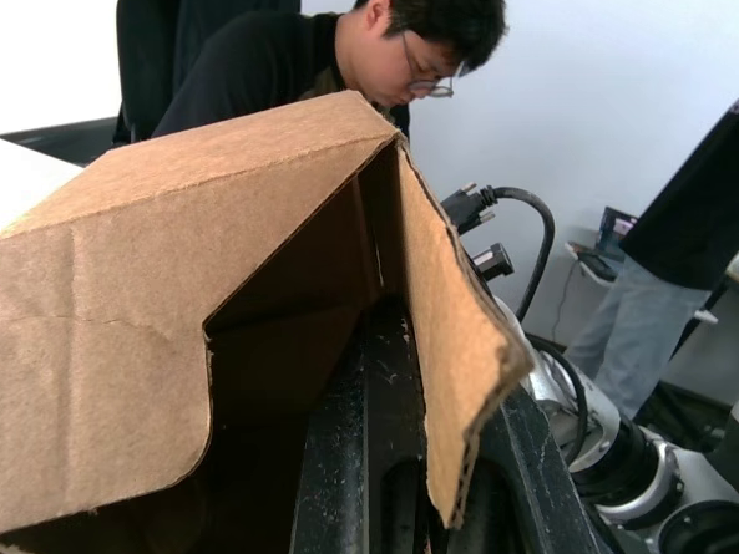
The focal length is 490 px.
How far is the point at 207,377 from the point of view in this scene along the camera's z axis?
0.065 metres

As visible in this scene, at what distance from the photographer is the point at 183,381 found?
6.5 centimetres

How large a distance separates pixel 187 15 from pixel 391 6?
425 millimetres

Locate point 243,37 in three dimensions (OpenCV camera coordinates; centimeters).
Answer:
(-21.1, -40.3, 80.9)

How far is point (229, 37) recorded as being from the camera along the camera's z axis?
31.78 inches

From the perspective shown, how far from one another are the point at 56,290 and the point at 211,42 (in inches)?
34.40

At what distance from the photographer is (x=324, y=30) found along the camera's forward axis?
36.12 inches

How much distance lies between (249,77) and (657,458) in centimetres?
77.1

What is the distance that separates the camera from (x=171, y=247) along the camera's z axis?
0.233 ft

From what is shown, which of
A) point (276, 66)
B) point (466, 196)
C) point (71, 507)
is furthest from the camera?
point (276, 66)

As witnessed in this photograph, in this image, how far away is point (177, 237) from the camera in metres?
0.071

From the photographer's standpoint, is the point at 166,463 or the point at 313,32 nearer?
the point at 166,463

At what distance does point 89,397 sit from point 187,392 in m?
0.014

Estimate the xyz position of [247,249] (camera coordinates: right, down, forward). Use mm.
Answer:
(-17, -4, 70)

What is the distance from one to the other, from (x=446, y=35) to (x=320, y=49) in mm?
243

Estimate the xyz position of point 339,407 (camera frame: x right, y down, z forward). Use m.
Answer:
(-0.004, 0.017, 0.064)

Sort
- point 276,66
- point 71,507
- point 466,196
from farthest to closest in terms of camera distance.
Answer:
point 276,66 > point 466,196 > point 71,507

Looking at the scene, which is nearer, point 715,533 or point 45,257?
point 45,257

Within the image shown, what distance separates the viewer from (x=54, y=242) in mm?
73

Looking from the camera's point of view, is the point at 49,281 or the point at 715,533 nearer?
the point at 49,281

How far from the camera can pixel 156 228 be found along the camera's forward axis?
0.236 feet

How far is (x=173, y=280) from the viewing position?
0.069 metres

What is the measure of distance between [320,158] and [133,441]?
46 mm
